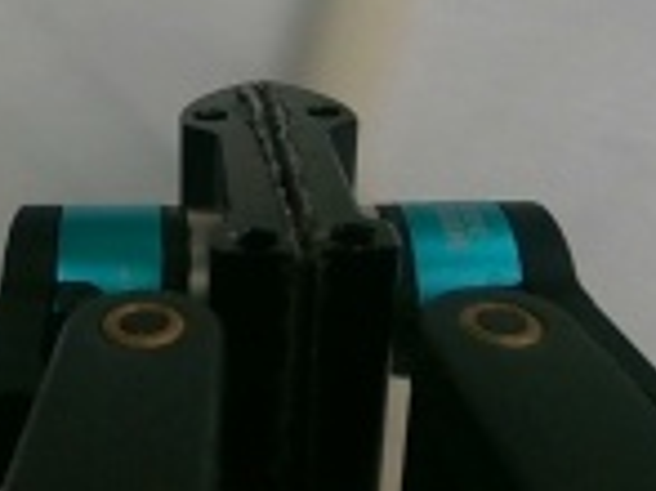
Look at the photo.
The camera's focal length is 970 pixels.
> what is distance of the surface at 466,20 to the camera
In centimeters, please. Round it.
About 14 cm.
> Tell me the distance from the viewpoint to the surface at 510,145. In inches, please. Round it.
About 5 in.
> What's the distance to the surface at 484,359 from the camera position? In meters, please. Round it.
About 0.07 m.
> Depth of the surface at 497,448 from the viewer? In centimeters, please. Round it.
About 6 cm.
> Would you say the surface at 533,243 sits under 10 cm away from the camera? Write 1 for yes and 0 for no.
1
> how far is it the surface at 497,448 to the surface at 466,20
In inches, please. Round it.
About 3 in.
